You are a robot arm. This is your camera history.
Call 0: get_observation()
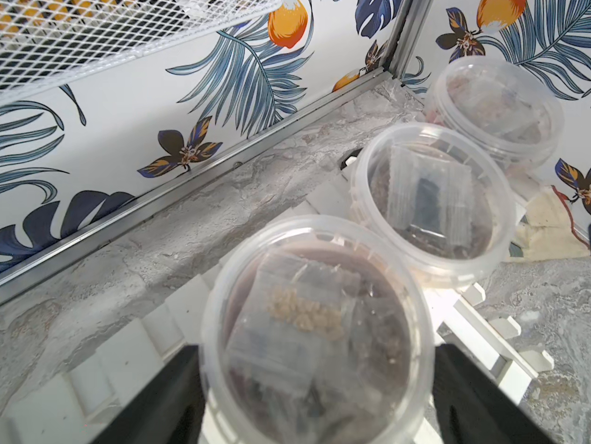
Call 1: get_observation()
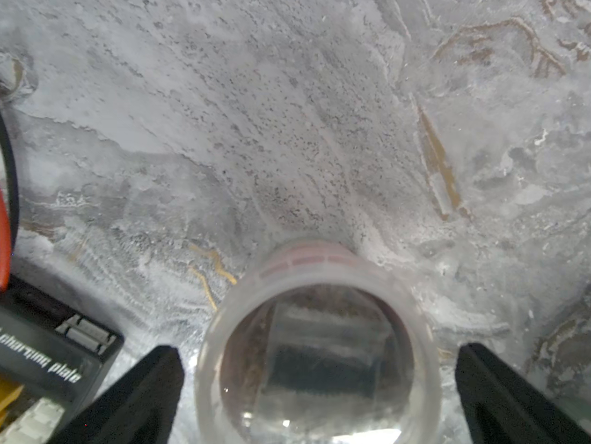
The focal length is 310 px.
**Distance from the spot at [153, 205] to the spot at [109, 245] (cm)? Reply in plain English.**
Approximately 2.6 cm.

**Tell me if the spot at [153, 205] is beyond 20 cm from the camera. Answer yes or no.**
No.

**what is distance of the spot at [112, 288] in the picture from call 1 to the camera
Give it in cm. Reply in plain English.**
15.1 cm, roughly.

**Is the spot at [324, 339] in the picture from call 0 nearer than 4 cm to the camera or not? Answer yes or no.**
No.

